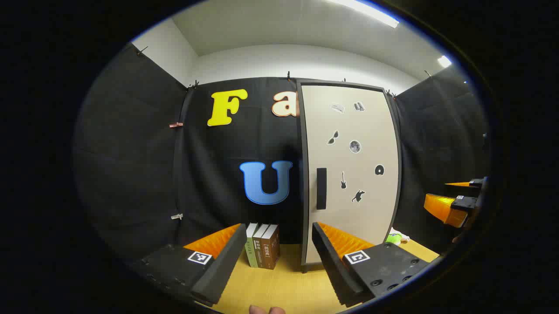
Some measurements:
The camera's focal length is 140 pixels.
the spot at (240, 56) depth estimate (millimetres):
994
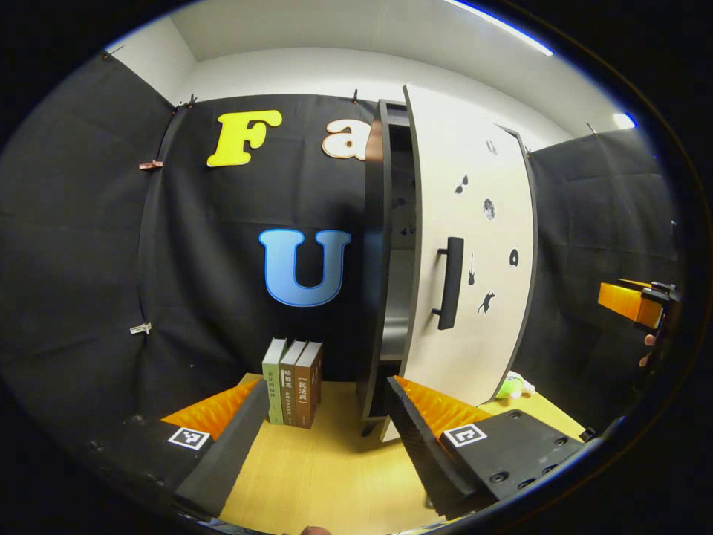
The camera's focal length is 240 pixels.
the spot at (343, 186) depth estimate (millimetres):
875
